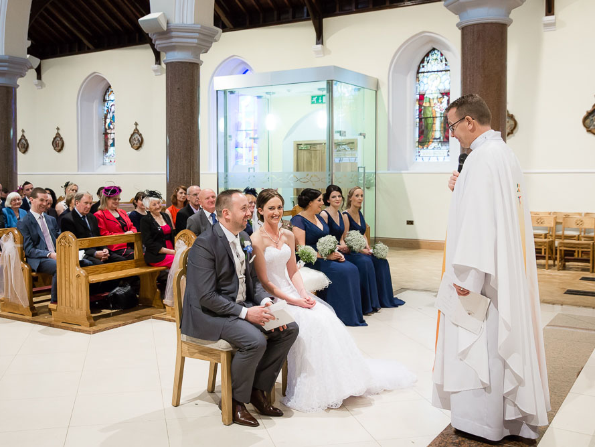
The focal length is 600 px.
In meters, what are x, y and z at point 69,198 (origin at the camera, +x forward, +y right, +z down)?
(7.75, -2.95, -0.32)

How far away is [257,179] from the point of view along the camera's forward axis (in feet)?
35.4

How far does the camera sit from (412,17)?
12077 mm

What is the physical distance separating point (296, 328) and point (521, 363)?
51.7 inches

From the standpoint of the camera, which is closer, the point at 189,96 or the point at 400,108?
the point at 189,96

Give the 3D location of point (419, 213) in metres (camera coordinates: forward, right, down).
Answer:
(12.31, 2.52, -0.21)

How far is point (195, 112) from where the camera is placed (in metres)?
7.47

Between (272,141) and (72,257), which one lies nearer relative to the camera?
(72,257)

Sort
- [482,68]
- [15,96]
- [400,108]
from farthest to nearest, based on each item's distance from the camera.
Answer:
[400,108]
[15,96]
[482,68]

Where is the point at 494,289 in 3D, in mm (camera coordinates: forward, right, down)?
(3115, 1023, 341)

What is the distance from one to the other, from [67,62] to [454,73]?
34.7 ft

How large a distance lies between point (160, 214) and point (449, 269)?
14.6 feet

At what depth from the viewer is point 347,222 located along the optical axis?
6.95 m

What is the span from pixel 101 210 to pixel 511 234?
17.0ft

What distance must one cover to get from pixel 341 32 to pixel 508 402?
10.8 metres

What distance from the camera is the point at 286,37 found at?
13.3 m

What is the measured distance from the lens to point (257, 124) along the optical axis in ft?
35.8

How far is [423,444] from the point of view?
3248 millimetres

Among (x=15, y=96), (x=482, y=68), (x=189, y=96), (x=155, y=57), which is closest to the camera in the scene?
(x=482, y=68)

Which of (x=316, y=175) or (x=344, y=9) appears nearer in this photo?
(x=316, y=175)

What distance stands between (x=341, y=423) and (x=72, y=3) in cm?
1432

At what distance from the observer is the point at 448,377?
10.4 ft

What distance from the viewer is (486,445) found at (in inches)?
125
